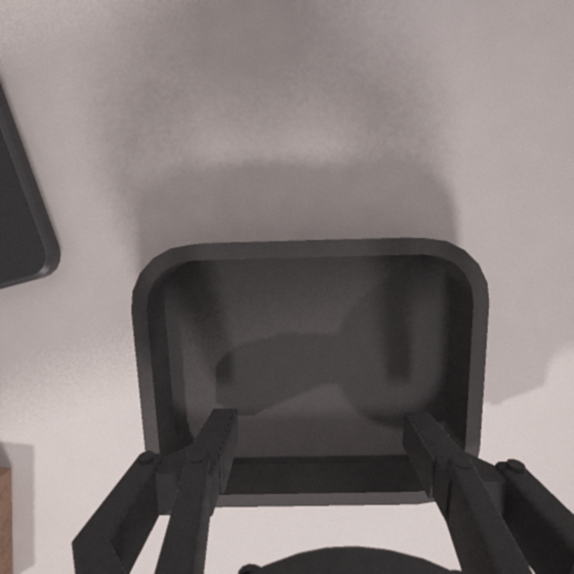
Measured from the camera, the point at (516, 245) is 13.9 centimetres away.
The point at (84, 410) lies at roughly 15.3 centimetres from the camera.
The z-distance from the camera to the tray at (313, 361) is 14.5 centimetres.
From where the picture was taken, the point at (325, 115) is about 13.3 centimetres away.
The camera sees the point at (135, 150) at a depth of 13.6 centimetres.
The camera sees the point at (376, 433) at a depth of 14.9 centimetres.
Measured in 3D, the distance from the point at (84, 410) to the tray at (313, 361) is 10.3 centimetres.
